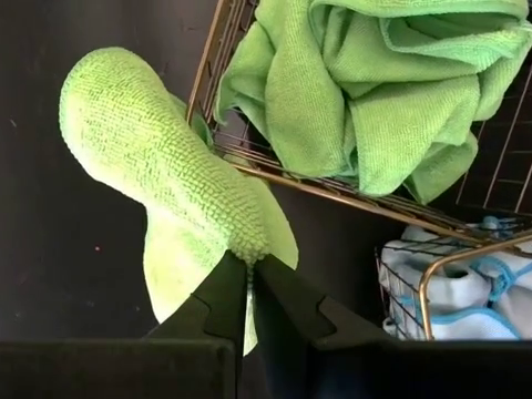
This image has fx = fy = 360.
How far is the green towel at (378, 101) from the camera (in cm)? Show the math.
True size ≈ 21.8 cm
Edge pixels: (217, 101), (500, 101)
Size in pixels = 500 - 217 = 283 px
Depth = focal length * true size / size in pixels = 360 * 21.8 / 283 = 27.7 cm
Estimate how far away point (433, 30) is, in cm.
24.6
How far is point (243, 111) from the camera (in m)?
0.338
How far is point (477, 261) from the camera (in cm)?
29.8
